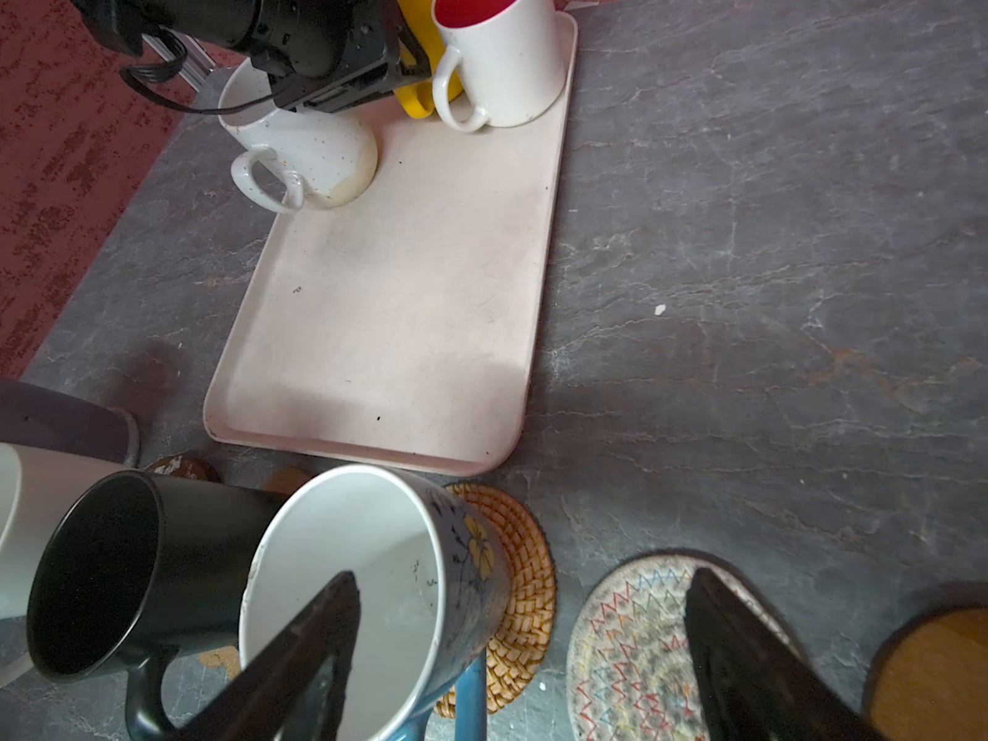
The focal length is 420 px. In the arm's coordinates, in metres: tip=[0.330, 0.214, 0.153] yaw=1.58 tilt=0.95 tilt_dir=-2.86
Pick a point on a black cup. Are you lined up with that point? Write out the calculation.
Black cup: pixel (130, 533)
Spot straight below the gripper: (604, 580)
Gap right in the picture ≈ -0.240 m
Gap up in the picture ≈ 0.022 m
Picture right, in the arm's axes = (cos(yaw), sin(yaw)) = (cos(1.58), sin(1.58)) = (-0.009, 1.000)
Picture up, in the arm's axes = (-sin(yaw), cos(yaw)) = (-1.000, -0.009)
Move = gap right × picture right + gap up × picture up = -0.240 × (-0.009, 1.000) + 0.022 × (-1.000, -0.009) = (-0.020, -0.240) m
Target = tip + move = (0.330, 0.214) + (-0.020, -0.240) = (0.310, -0.026) m
Length of the move = √((-0.020)² + (-0.240)²) = 0.241 m
Lined up (within 0.02 m)? 0.241 ≥ 0.02, so no
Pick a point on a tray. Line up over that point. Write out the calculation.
Tray: pixel (377, 359)
Spot straight below the gripper: (604, 580)
Gap right in the picture ≈ -0.154 m
Gap up in the picture ≈ 0.137 m
Picture right, in the arm's axes = (cos(yaw), sin(yaw)) = (cos(1.58), sin(1.58)) = (-0.009, 1.000)
Picture up, in the arm's axes = (-sin(yaw), cos(yaw)) = (-1.000, -0.009)
Move = gap right × picture right + gap up × picture up = -0.154 × (-0.009, 1.000) + 0.137 × (-1.000, -0.009) = (-0.136, -0.155) m
Target = tip + move = (0.330, 0.214) + (-0.136, -0.155) = (0.194, 0.059) m
Length of the move = √((-0.136)² + (-0.155)²) = 0.206 m
Lined up before moving (within 0.02 m)? 0.206 ≥ 0.02, so no
